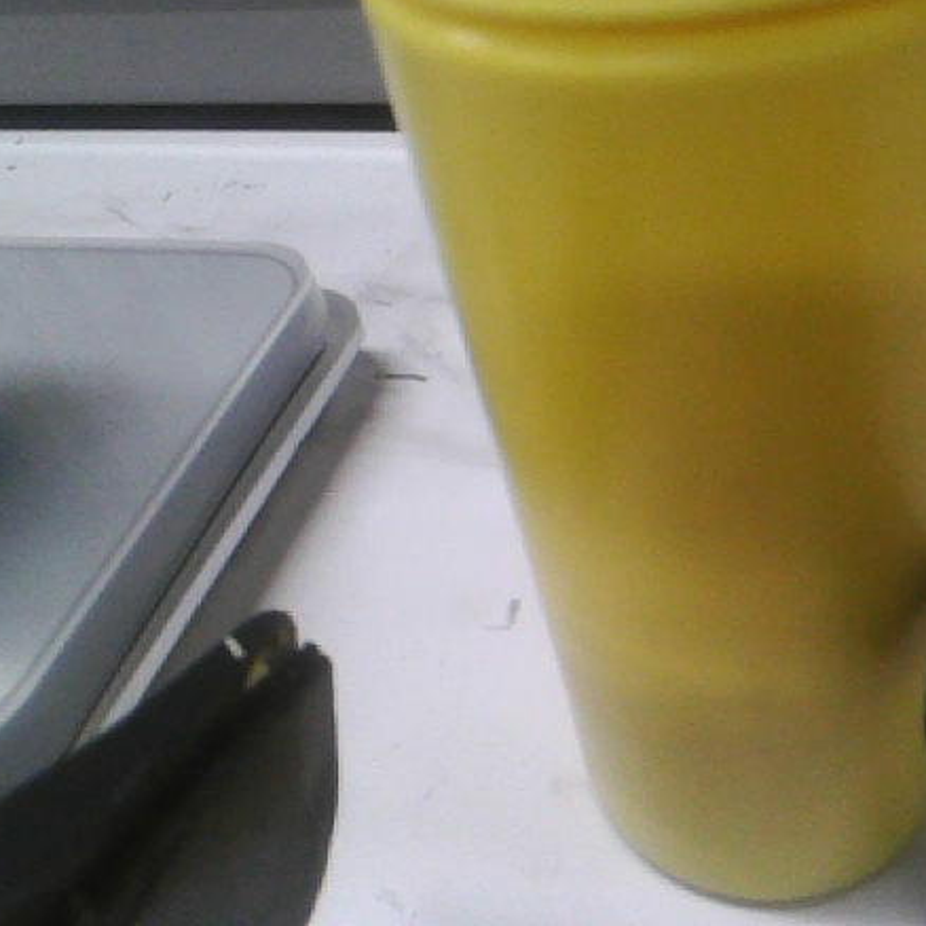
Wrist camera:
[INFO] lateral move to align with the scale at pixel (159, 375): 3.9 in to the left
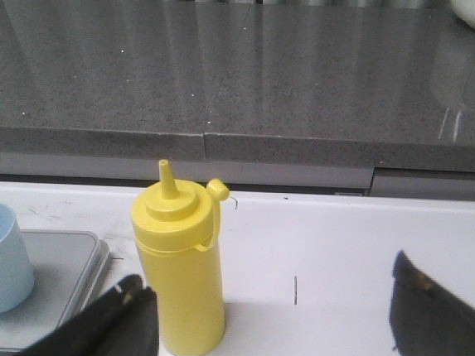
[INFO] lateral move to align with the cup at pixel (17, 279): 8.6 in to the left
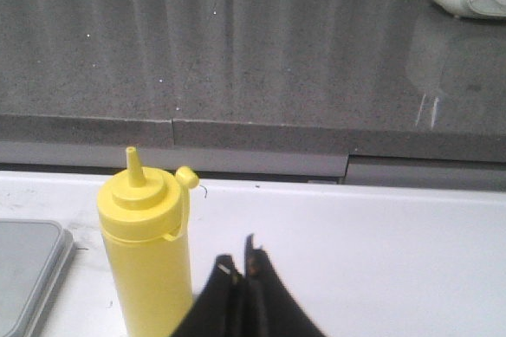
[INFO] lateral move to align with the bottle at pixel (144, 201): 2.5 in to the left
